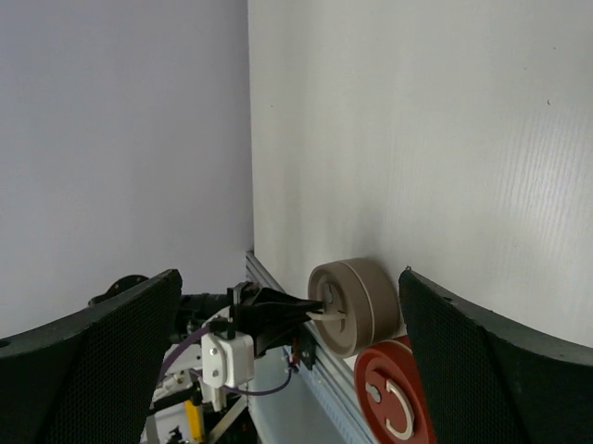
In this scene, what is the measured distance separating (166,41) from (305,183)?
1.484 ft

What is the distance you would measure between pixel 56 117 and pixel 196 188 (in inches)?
12.36

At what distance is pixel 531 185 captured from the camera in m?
0.26

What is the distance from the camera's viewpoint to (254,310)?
1.223ft

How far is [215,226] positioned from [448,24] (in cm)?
72.8

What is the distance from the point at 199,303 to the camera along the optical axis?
0.40 meters

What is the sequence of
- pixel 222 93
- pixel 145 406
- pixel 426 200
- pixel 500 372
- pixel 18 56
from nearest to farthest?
pixel 500 372 < pixel 145 406 < pixel 426 200 < pixel 18 56 < pixel 222 93

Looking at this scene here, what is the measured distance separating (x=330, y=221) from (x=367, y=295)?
0.510 ft

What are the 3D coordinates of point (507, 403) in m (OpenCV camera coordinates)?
(0.043, 0.037, 0.074)

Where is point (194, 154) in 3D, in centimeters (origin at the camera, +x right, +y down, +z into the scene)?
(-23.9, -16.7, 84.8)

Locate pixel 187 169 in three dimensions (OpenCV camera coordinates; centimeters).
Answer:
(-25.6, -13.1, 85.4)

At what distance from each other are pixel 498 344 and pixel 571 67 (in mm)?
237

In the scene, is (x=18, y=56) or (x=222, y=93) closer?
(x=18, y=56)

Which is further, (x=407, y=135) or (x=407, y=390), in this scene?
(x=407, y=135)

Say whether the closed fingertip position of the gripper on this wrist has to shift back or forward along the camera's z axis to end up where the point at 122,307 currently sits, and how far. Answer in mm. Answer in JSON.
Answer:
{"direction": "back", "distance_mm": 50}

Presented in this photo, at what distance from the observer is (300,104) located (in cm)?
57.8

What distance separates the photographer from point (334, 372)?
0.60 meters

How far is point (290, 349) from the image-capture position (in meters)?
0.77

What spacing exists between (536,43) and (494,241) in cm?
14.7

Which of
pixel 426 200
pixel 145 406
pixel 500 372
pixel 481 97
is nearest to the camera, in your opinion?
pixel 500 372

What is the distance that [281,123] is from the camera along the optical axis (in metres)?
0.66

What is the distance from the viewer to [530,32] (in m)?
0.25

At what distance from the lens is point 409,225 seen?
0.39 meters

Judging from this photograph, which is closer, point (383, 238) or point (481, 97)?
point (481, 97)

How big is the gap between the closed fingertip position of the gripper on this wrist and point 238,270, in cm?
87.0

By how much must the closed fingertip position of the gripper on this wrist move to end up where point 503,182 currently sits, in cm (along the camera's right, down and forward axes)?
(16.5, -5.3, 13.2)

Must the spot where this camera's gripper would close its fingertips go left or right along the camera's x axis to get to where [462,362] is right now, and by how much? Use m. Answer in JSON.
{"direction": "right", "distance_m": 0.047}
